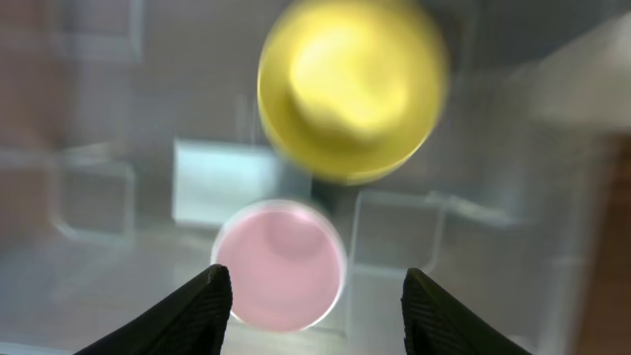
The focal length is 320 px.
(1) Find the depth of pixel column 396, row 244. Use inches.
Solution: 11.3 in
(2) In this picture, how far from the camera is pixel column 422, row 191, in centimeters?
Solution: 28.1 cm
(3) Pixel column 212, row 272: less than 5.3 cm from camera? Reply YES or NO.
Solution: NO
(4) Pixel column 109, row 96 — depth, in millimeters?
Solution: 282 mm
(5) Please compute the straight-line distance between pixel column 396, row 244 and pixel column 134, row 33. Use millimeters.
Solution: 294 mm
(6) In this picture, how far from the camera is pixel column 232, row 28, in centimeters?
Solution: 26.7 cm
